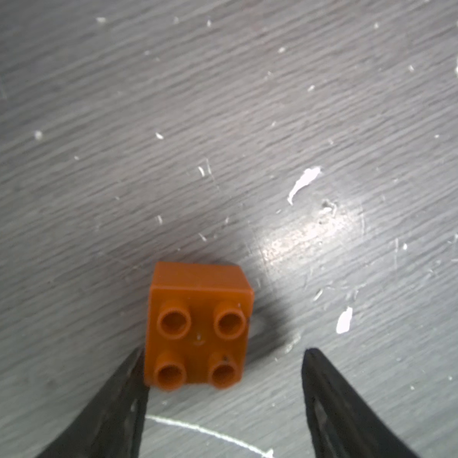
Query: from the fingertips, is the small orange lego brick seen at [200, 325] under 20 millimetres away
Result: no
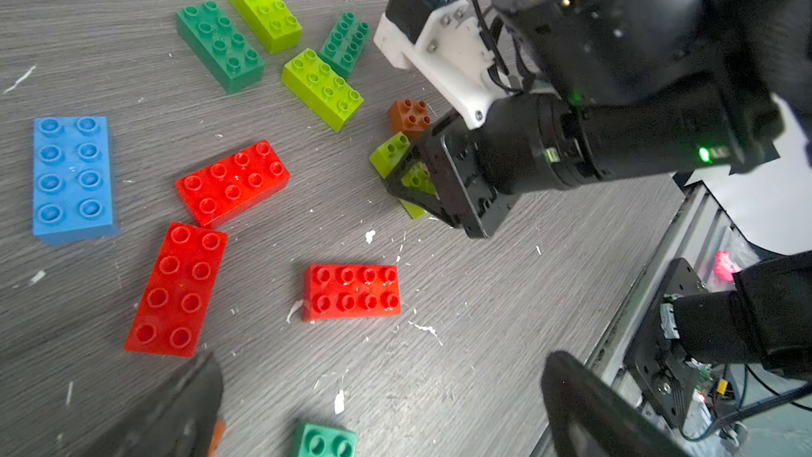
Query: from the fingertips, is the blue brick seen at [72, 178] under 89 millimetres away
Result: no
